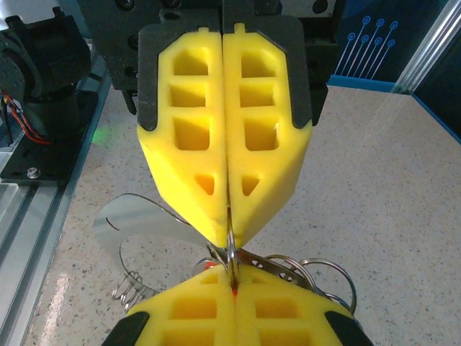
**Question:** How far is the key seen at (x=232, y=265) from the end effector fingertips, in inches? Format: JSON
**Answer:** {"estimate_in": 0.7}

